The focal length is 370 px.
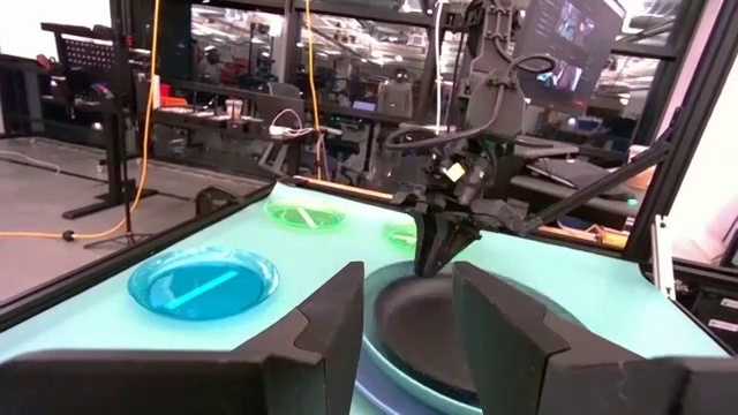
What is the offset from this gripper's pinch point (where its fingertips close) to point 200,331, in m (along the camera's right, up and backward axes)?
(-0.175, -0.096, -0.246)

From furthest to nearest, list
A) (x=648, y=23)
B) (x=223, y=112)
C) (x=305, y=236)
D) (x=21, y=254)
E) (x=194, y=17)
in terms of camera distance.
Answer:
(x=194, y=17), (x=648, y=23), (x=223, y=112), (x=21, y=254), (x=305, y=236)

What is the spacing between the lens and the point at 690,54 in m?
2.648

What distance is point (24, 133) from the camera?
327.4 centimetres

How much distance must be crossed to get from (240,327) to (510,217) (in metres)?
0.294

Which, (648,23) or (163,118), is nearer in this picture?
(163,118)

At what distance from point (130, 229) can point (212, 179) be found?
1.198 m

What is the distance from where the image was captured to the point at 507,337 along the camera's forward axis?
0.234ft

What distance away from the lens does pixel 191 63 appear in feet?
10.997

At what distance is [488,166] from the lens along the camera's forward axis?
428mm

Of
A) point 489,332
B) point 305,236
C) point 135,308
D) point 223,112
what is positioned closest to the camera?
point 489,332

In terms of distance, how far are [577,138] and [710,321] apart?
280.4 cm

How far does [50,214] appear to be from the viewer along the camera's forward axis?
2153mm

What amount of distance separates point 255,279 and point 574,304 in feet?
1.425

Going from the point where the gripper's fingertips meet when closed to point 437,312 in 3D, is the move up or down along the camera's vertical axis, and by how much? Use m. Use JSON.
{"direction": "down", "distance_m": 0.097}

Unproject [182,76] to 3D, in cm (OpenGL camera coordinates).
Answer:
(-169.5, 120.4, -331.5)

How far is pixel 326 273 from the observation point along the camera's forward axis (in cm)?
50.0

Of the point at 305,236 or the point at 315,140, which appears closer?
the point at 305,236

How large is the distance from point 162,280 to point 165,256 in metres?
0.044

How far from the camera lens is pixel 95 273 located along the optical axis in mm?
397

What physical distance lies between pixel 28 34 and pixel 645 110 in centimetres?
467.2

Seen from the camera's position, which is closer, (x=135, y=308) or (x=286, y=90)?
(x=135, y=308)

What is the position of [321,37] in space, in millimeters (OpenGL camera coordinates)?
(-455, 1548, -3312)

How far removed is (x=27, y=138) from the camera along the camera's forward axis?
11.174 feet

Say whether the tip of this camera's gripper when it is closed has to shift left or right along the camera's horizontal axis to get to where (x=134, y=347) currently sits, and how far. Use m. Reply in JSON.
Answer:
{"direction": "left", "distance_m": 0.219}

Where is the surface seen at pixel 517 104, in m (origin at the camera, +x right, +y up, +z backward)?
(0.151, 0.111, -0.387)

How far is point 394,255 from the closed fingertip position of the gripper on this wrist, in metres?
0.482
